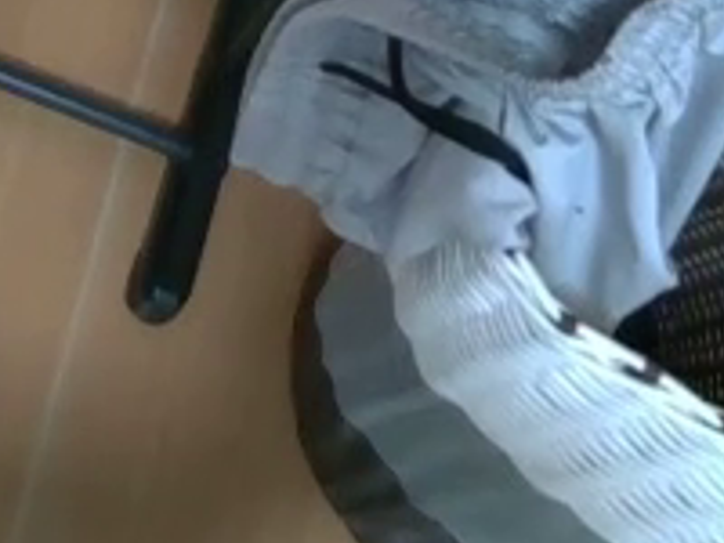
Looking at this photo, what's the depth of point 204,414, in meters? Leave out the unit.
0.799
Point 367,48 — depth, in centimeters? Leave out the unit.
44.0
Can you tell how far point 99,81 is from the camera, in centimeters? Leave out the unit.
79.8
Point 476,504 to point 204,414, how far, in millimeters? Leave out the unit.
237
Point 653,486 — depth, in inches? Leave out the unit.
18.4
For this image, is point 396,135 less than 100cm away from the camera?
Yes
